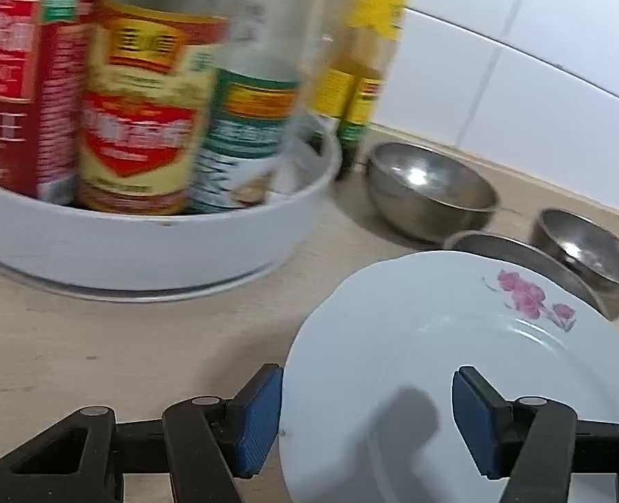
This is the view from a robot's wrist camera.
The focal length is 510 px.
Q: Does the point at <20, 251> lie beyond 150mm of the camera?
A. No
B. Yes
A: B
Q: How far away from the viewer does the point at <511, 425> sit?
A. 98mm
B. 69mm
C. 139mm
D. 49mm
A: A
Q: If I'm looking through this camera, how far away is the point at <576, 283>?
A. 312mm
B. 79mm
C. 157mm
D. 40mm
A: A
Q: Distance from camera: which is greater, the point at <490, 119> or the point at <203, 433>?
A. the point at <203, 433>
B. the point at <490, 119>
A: B
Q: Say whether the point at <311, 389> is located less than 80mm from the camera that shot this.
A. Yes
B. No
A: B
